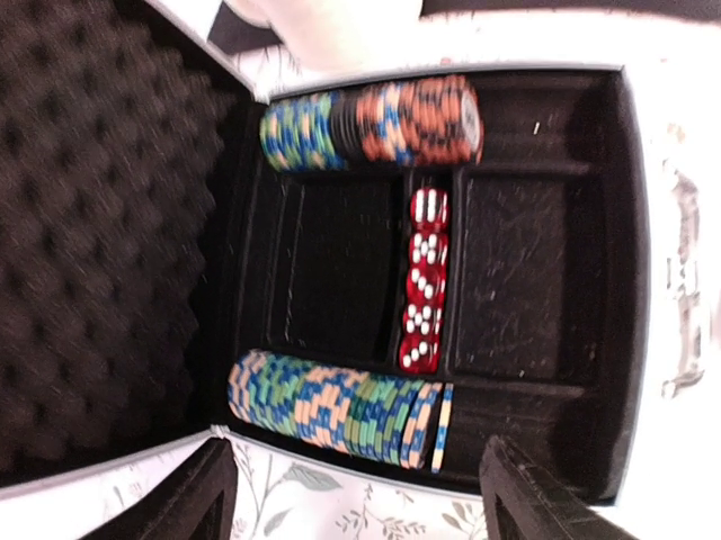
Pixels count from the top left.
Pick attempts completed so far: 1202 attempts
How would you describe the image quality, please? Slightly blurry, with bright, washed-out areas.
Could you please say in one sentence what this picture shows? It shows an open black case holding rows of colourful poker chips and a line of red dice, seen from above.
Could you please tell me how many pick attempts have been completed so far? So far, 1202 pick attempts have been completed.
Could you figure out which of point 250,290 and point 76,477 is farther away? point 250,290
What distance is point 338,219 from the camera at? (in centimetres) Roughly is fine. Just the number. 21
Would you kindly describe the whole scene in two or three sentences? An open black case with a bumpy foam-lined lid lies on a white surface printed with leaves. Inside are two rows of patterned poker chips, a column of red dice between them, and two empty compartments. Dark gripper fingers are visible along the bottom edge of the photo.
